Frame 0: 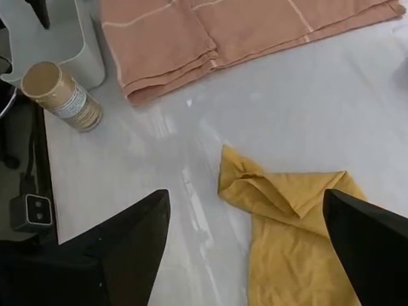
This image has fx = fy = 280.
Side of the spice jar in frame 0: left.
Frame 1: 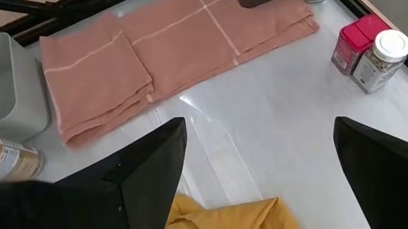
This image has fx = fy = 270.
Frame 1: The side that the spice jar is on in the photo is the right.
